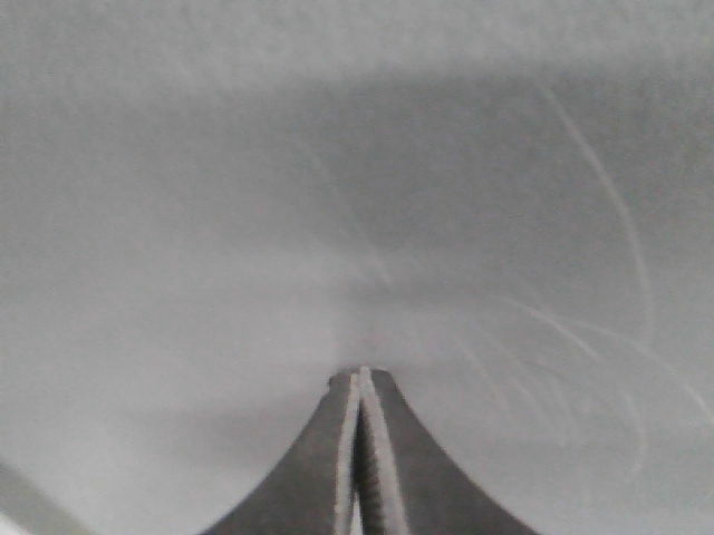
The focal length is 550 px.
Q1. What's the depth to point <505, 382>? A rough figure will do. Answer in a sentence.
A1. Point <505, 382> has a depth from the camera of 5 inches.

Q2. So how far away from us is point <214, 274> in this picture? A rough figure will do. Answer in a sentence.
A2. The picture puts point <214, 274> at a depth of 4 inches.

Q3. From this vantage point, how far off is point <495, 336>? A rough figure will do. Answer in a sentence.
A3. The estimated depth of point <495, 336> from the camera is 4 inches.

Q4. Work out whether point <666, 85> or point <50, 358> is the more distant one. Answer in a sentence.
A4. Between point <666, 85> and point <50, 358>, the greater distance from the camera belongs to point <50, 358>.

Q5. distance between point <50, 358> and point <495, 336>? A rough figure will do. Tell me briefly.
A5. Straight-line distance, point <50, 358> to point <495, 336>: 4 inches.

